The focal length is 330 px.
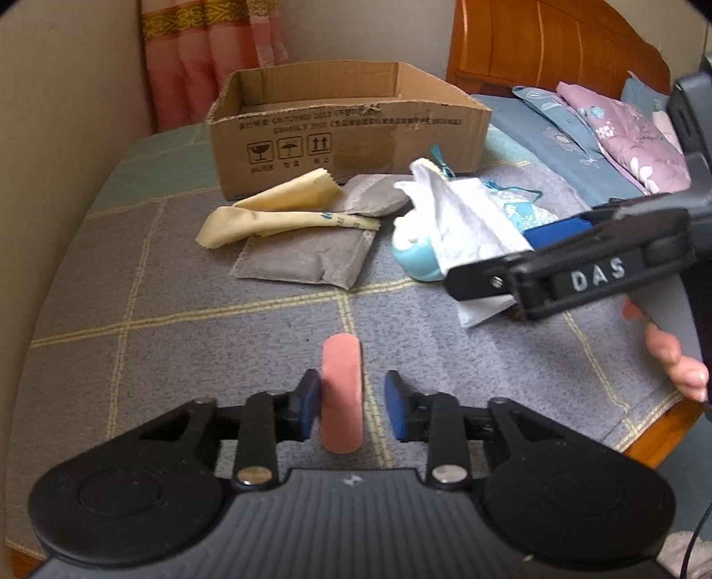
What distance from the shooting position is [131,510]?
0.041 m

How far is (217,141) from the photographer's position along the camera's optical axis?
0.219 metres

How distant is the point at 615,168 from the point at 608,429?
0.912 metres

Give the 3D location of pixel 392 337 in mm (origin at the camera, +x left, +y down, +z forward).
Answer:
(-23, 22, 186)

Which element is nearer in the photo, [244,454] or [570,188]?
[244,454]

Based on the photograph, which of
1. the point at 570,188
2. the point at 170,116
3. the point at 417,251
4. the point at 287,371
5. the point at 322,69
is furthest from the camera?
the point at 170,116

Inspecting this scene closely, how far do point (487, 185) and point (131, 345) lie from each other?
322 mm

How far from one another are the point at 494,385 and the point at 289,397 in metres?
0.116

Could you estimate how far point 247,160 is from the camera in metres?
0.241

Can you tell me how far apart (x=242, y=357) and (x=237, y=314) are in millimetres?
31

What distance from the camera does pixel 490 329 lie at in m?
0.190

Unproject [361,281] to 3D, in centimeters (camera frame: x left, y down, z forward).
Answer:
(-0.5, -1.2, 21.3)

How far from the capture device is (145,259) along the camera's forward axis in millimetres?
221

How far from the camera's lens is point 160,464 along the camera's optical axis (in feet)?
0.184

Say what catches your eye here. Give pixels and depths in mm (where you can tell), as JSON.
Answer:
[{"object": "open cardboard box", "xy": [342, 142], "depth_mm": 252}, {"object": "pink curtain", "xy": [208, 58], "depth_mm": 507}, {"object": "pale blue rounded toy", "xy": [416, 261], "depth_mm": 196}, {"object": "grey checked blanket", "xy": [222, 311], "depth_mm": 194}, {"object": "white cloth", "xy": [463, 222], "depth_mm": 184}, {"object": "wooden headboard", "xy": [556, 40]}]

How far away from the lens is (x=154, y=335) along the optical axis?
18.0cm

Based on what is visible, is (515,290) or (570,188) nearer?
(515,290)

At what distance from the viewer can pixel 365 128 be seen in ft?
0.808
